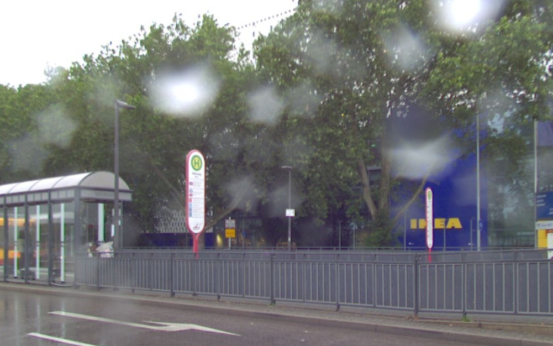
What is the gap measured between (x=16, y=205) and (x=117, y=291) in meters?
5.76

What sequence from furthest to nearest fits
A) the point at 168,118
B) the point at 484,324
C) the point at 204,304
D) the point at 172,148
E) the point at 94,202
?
the point at 172,148
the point at 168,118
the point at 94,202
the point at 204,304
the point at 484,324

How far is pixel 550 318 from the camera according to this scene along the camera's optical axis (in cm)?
723

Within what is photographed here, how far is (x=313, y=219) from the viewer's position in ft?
191

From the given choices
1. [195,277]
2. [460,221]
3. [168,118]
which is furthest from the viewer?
[460,221]

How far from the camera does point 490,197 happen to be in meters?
56.5

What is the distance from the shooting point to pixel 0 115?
2149 inches

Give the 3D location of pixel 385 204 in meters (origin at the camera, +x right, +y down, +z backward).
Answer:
(7.06, 2.03, -35.99)

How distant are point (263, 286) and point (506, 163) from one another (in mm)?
32059

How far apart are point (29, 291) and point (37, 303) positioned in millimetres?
2220

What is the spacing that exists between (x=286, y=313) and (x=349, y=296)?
110cm

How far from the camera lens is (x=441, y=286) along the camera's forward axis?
803cm

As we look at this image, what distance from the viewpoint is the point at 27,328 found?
1576 centimetres

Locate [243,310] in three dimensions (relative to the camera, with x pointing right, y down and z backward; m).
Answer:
(-0.59, 2.40, -9.67)

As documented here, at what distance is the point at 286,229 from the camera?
5826 cm

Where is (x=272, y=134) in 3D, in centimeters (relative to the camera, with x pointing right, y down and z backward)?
(-28, -247, -3681)

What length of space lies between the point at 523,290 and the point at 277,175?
3432 centimetres

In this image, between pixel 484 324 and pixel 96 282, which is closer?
pixel 484 324

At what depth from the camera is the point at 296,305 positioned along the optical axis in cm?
984

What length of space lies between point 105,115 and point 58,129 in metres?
3.77

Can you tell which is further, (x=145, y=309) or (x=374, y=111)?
(x=374, y=111)

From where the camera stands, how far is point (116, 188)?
50.8 ft

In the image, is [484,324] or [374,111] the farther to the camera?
[374,111]
